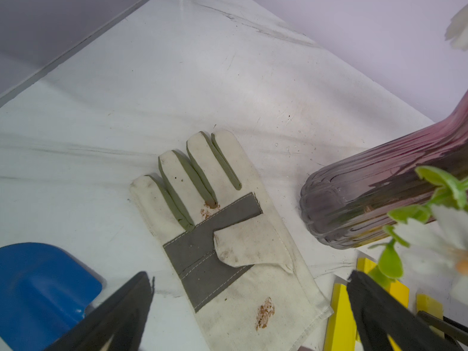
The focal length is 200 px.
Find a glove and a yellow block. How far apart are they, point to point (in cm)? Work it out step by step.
Glove: pixel (258, 303), depth ≈ 22.9 cm
Yellow block: pixel (428, 305), depth ≈ 27.7 cm
Offset across the image ≈ 23.7 cm
Depth offset = 27.7 - 22.9 = 4.8 cm
Distance = √(offset across the image² + depth offset²) = √(23.7² + 4.8²) = 24.2 cm
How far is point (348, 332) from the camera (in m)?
0.235
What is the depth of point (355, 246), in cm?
25.5
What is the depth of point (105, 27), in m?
0.304
